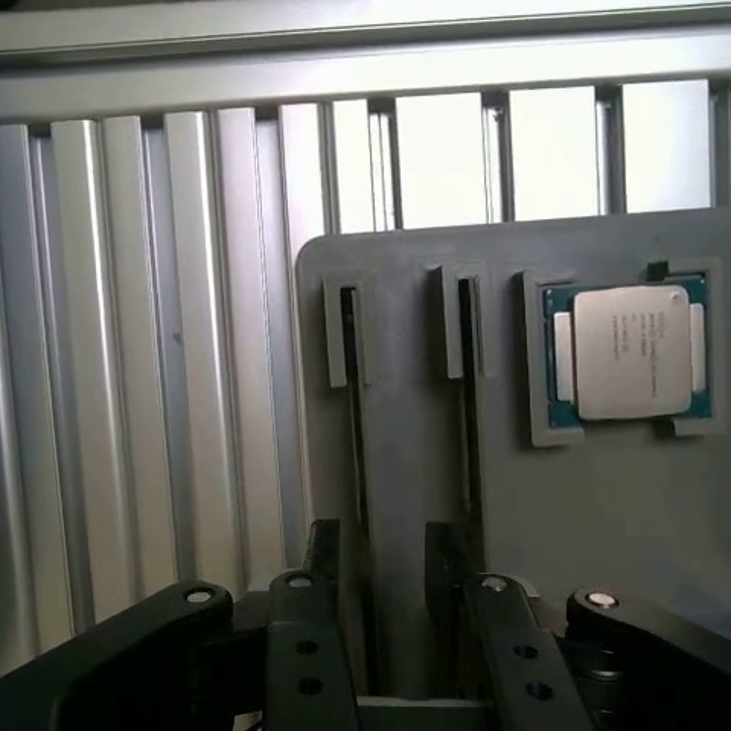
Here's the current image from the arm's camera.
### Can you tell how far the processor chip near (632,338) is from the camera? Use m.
Roughly 0.192 metres.

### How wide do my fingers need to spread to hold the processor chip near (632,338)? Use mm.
Roughly 38 millimetres.

